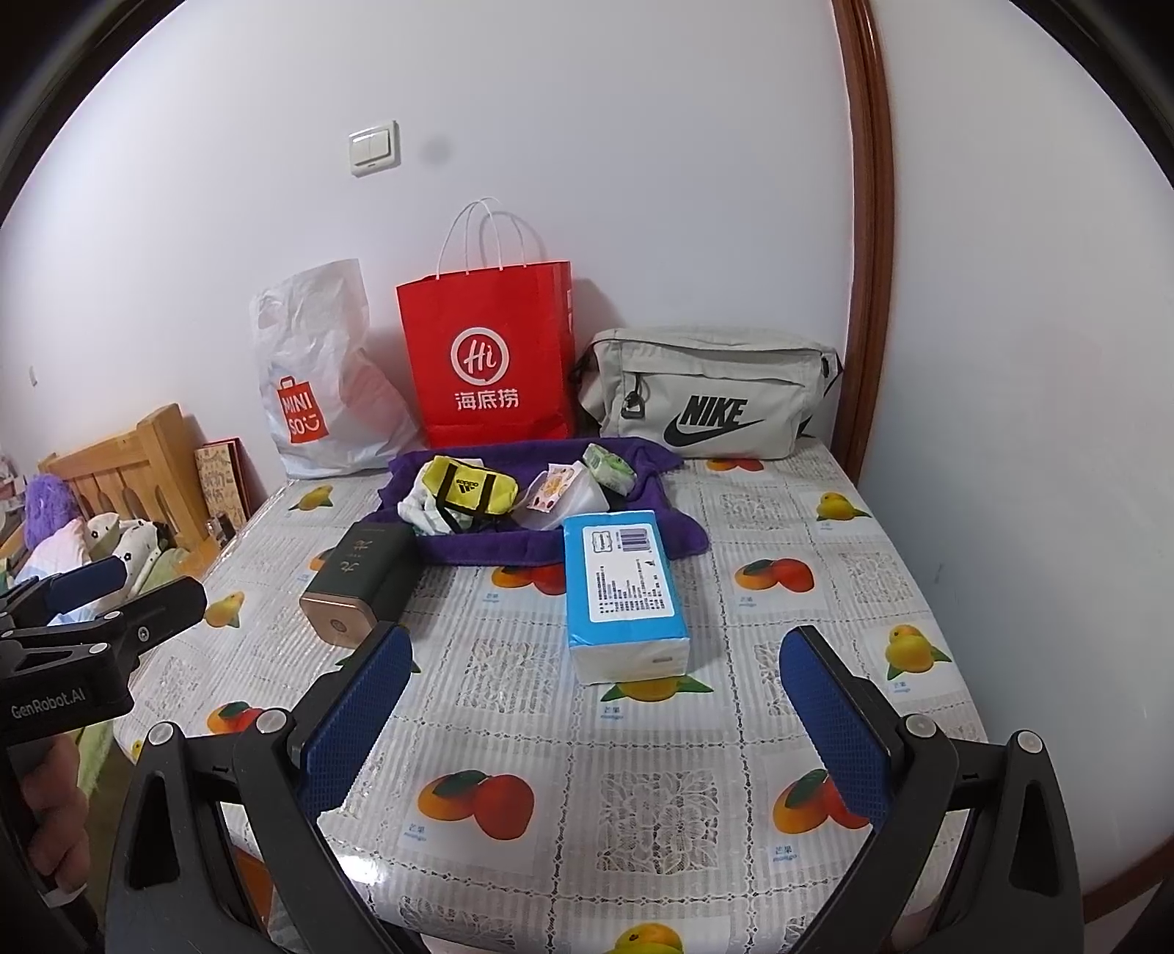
What horizontal direction, left or right, takes the dark tin at pixel (364, 584) to the fruit-print packet at pixel (551, 490) in this picture?
=> right
In the robot's view, is the blue tissue pack wider than 70 mm? Write 1 for yes and 0 for no.
=> 1
Hey, how would you shift the dark tin at pixel (364, 584) so it ends up where the green packet at pixel (607, 467) is? Use the camera's left/right, up/down and forward/back. Measure in mm. Use signs: + is left and down and forward.
=> (-218, -112, +168)
Does the dark tin at pixel (364, 584) appear to the left or to the right of the blue tissue pack in the frame?
=> left
is the blue tissue pack closer to the camera than the green packet at pixel (607, 467) or farther? one word please
=> closer
